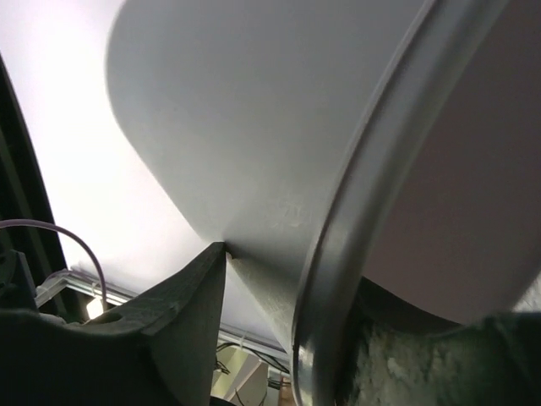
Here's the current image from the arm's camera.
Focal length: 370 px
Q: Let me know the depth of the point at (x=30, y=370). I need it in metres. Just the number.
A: 0.035
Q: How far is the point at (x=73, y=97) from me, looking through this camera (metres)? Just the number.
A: 0.696
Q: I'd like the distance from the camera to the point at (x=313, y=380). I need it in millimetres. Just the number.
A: 95
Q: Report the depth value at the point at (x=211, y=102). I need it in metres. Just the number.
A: 0.122
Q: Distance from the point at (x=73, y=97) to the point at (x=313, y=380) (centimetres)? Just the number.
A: 75.6
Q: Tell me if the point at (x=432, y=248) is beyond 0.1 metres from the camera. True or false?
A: True.
